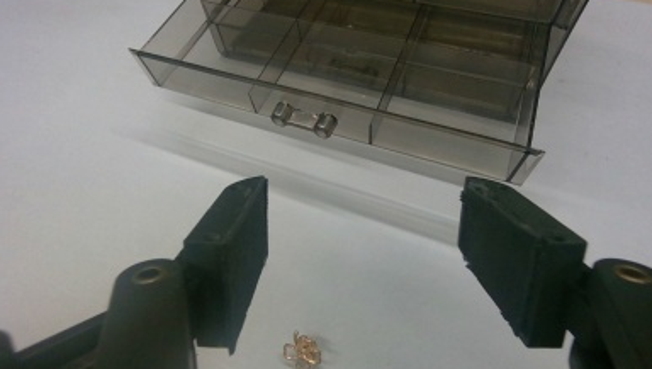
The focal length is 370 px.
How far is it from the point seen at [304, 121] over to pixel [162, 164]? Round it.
roughly 11 cm
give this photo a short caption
open gripper near a clear plastic drawer
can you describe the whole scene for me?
two dark gripper fingers reach in from the left and right over a white tabletop. a small shiny gold or copper-coloured object lies near the bottom, between the fingers. at the top there's a see-through, smoky grey plastic organizer with a divided drawer pulled open.
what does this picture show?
a robot gripper's two dark fingers are open over a white surface, with a small gold-coloured trinket between them and a clear smoky plastic drawer unit behind.
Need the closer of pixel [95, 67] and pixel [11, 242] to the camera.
Pixel [11, 242] is closest.
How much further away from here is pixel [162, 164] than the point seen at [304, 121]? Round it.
About 5 cm.
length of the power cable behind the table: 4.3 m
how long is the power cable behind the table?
the power cable is 4.3 m long.
